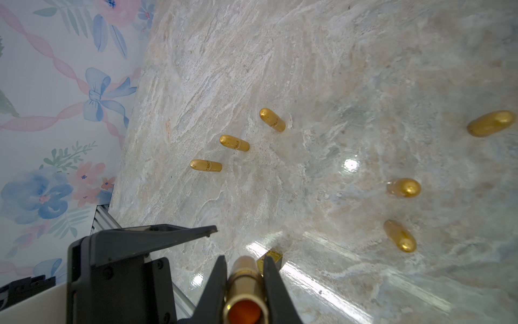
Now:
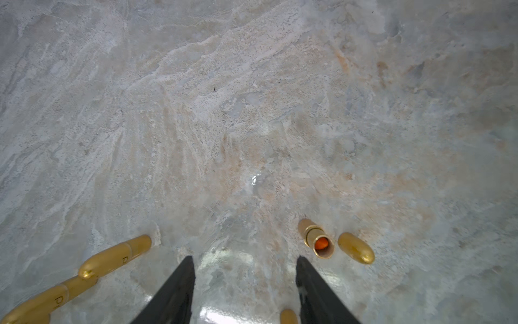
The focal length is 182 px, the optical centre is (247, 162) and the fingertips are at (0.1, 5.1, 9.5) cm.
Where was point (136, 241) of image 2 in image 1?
[275, 125]
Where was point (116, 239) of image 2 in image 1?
[262, 124]
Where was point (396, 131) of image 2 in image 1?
out of view
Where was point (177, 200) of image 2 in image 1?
[307, 97]
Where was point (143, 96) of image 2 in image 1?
[288, 25]
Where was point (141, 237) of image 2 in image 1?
[278, 122]
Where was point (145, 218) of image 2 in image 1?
[283, 110]
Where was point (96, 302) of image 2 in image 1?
[247, 161]
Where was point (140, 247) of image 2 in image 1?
[277, 129]
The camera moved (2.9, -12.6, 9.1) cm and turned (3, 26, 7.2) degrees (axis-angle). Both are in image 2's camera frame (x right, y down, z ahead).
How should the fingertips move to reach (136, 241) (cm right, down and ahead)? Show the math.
Match in image 1: (275, 125)
Lens distortion: small
Without the rotation = (275, 125) rotated by (-3, -26, -7.2) degrees = (186, 136)
Shift in y = 136 − 241 = -105 px
Pixels from centre = 136 − 162 = -26 px
Depth = (focal length × move down − pixels from centre × move ahead) ÷ shift = (182 × (-12.6) − (-26) × 9.1) ÷ (-105) = (-2293.2 − (-236.6)) ÷ (-105) = -2056.6 ÷ (-105) = 19.6 cm
Right of the camera ≈ -12.0 cm
Down from the camera ≈ 8.0 cm
Offset = (right, down, depth) − fingertips = (-12.0, 8.0, 19.6) − (0.1, 5.1, 9.5) = (-12.1, 2.9, 10.1) cm
Between the fingers? no
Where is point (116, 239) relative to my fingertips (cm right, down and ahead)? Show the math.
Match in image 1: (262, 124)
Lens distortion: small, but non-square pixels can throw off triangulation
Depth by eye ≈ 21.4 cm
Right of the camera ≈ -15.4 cm
Down from the camera ≈ 8.5 cm
Offset = (right, down, depth) − fingertips = (-15.4, 8.5, 21.4) − (0.1, 5.1, 9.5) = (-15.5, 3.4, 11.9) cm
Between the fingers? no
